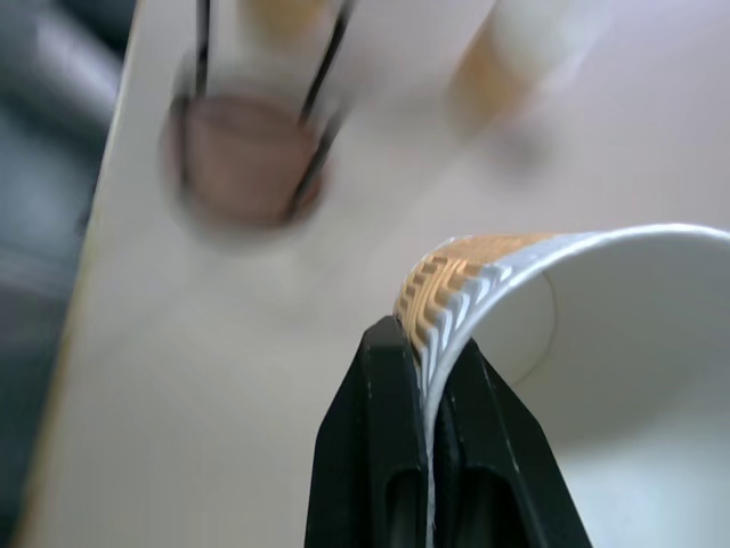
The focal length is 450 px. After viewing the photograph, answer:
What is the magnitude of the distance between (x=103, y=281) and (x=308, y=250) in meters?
0.121

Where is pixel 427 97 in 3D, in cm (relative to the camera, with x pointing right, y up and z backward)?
(5.3, 13.7, -34.8)

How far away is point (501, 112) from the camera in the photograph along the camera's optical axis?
348 mm

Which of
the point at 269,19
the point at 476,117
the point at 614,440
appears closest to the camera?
the point at 614,440

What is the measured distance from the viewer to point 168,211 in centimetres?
26.9

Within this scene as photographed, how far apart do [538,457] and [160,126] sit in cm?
28.6

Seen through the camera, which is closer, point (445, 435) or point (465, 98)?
point (445, 435)

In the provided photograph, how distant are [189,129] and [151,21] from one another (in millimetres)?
78

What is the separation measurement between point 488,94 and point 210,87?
0.196 m

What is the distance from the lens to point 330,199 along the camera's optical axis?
0.998 ft

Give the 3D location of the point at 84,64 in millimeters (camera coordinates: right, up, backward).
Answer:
(-291, 223, -471)

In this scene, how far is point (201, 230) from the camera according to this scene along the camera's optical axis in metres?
0.273

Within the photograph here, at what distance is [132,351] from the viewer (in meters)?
0.251

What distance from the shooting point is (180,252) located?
0.267 metres

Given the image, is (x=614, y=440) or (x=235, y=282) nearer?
(x=614, y=440)

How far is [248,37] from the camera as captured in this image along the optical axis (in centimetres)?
30.4

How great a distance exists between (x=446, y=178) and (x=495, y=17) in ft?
0.360

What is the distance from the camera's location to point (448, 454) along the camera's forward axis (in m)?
0.061

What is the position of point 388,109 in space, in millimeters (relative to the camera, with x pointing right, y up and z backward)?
(22, 123, -333)

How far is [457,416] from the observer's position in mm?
62

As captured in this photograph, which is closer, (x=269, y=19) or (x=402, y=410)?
(x=402, y=410)

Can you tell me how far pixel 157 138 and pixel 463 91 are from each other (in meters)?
0.224

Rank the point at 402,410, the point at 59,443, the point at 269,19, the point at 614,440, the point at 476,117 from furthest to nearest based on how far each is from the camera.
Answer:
the point at 476,117 > the point at 269,19 > the point at 59,443 > the point at 614,440 > the point at 402,410
